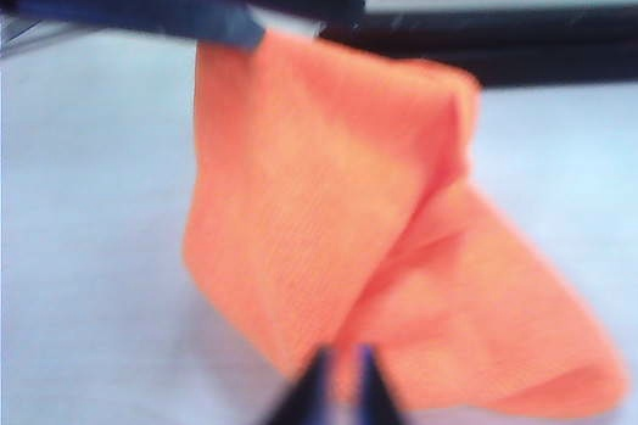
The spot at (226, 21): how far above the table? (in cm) It's 14.4 centimeters up.
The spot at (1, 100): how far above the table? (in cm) It's 0.0 centimeters up.
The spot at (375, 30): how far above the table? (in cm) It's 4.5 centimeters up.
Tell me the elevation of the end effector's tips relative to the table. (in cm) The tips are 14.5 centimeters up.
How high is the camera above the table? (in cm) It's 23.4 centimeters up.
